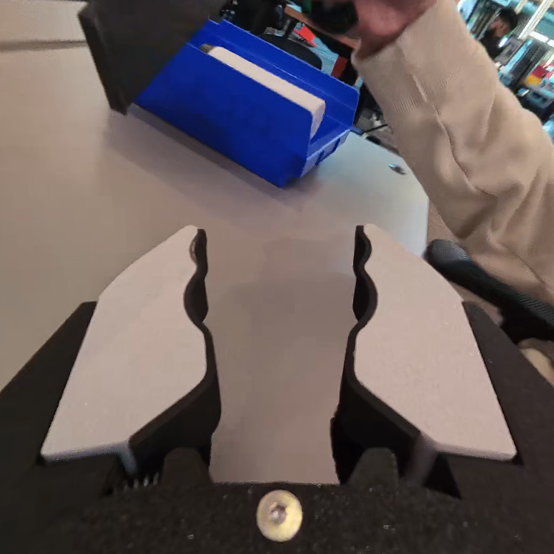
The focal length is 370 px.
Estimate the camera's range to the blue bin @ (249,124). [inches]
about 16 in
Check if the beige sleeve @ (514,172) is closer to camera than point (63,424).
no
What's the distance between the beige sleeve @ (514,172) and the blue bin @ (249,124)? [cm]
about 27 cm
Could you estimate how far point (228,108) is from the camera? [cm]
about 42 cm
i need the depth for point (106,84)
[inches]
about 3 in
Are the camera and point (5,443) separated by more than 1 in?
yes
